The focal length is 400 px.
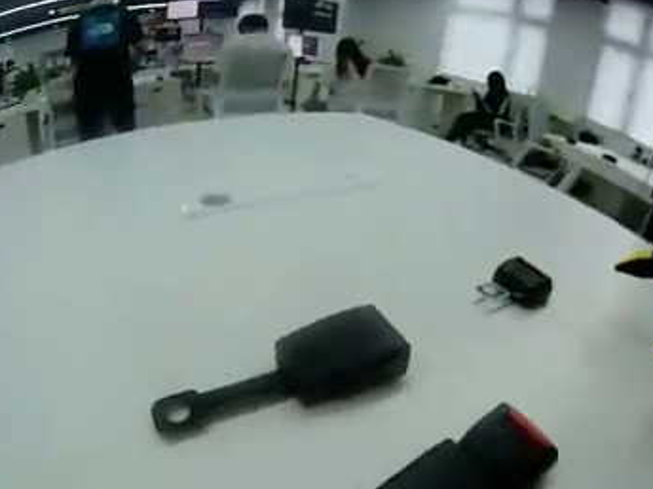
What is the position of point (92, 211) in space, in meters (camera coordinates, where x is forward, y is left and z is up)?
(0.456, 0.298, 0.056)

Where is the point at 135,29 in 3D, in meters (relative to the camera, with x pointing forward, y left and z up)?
(2.289, 1.282, 1.563)

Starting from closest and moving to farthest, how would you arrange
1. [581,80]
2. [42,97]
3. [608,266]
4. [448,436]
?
[448,436] < [608,266] < [42,97] < [581,80]

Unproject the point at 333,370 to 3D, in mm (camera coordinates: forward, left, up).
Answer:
(227, -4, -73)

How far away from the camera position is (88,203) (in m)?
0.48

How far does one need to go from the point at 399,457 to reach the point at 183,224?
0.34 metres

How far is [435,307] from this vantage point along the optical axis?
0.33m

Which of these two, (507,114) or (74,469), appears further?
(507,114)

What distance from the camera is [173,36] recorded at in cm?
325.5

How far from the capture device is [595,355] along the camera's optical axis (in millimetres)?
296

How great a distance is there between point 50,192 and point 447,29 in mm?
6233

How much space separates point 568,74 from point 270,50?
3.93 meters

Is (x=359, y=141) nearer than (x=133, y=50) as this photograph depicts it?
Yes

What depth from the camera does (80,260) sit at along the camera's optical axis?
34.8 centimetres

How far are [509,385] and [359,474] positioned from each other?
13.6 cm

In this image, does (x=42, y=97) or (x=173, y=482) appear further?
(x=42, y=97)

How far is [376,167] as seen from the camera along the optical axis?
0.70 m

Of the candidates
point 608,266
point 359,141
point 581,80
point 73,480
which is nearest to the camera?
point 73,480

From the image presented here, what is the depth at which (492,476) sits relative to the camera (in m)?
0.16

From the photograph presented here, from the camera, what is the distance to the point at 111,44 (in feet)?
7.07

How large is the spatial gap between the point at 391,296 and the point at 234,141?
1.893 feet

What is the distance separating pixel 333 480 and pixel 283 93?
310.0 centimetres

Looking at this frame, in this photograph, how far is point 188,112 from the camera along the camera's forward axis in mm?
3100
